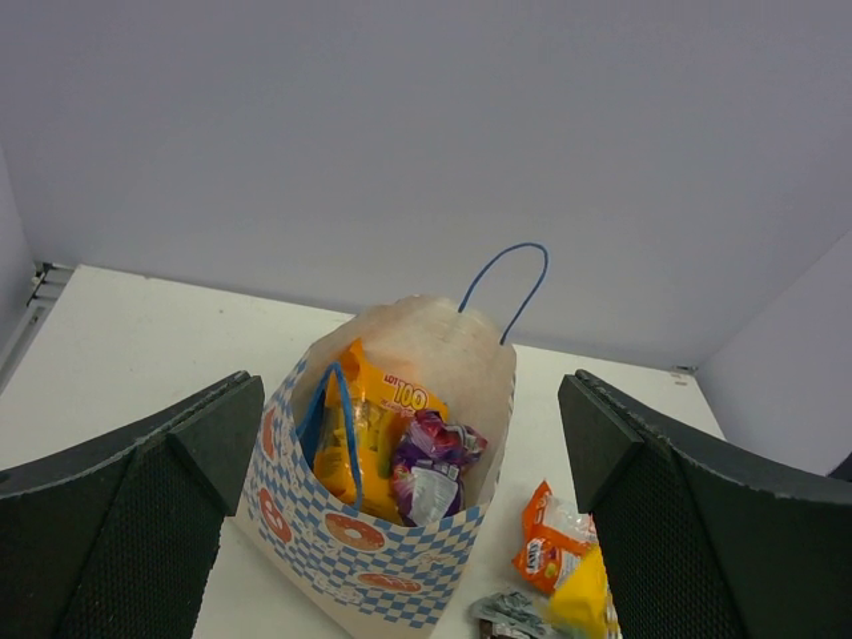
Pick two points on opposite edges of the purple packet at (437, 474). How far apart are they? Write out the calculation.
Actual size ≈ 7.4 cm
Edges: (394, 458), (462, 484)
Apparent size = √((462 - 394)² + (484 - 458)²) = 73 px
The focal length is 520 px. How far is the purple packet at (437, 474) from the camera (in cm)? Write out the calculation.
Distance from the camera = focal length · actual size / apparent size = 520 · 7.4 / 73 = 52.7 cm
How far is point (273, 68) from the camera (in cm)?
57.2
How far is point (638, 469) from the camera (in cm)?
8.2
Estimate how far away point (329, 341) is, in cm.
48.1
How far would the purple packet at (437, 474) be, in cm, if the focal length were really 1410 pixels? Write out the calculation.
Distance from the camera = focal length · actual size / apparent size = 1410 · 7.4 / 73 = 142.9 cm
